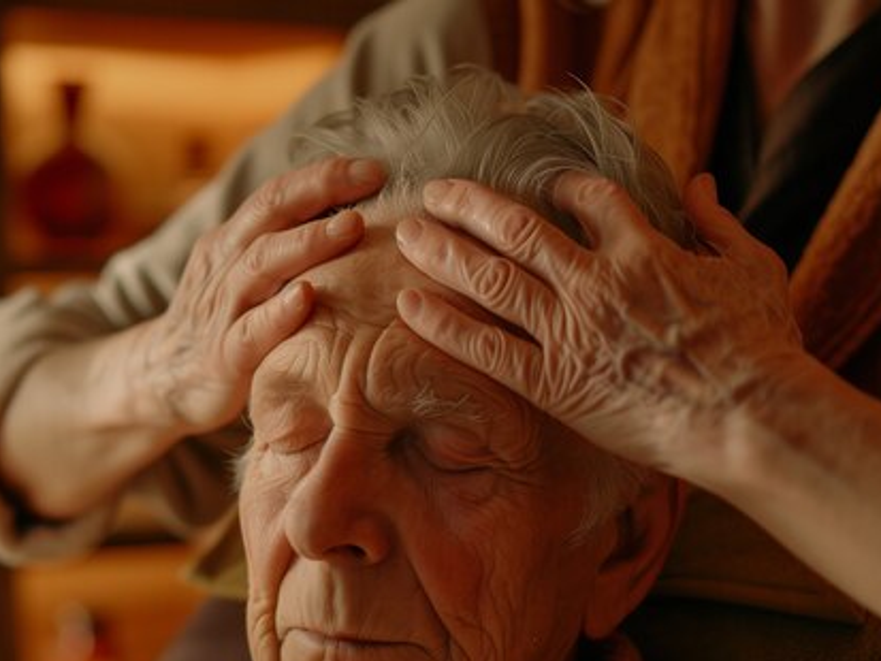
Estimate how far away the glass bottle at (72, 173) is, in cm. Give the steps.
Endpoints: (60, 84), (101, 234)
True size: about 37.4 cm
Size in the image = sqrt((101 - 60)^2 + (234 - 84)^2) = 156 px
Focal length: about 1290 px
Depth = focal length * true size / size in the image = 1290 * 37.4 / 156 = 309.3 cm
